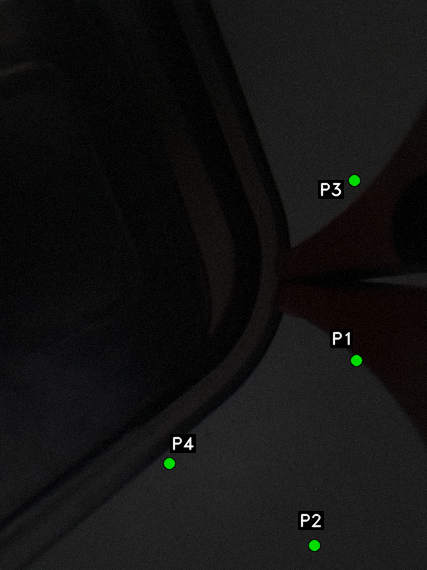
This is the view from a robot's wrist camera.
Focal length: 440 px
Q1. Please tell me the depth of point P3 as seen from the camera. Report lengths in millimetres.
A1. 198 mm

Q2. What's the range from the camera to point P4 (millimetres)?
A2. 204 mm

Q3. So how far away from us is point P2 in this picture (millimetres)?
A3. 232 mm

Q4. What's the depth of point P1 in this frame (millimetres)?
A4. 215 mm

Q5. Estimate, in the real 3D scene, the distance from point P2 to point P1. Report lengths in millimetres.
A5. 102 mm

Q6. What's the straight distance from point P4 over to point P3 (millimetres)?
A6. 154 mm

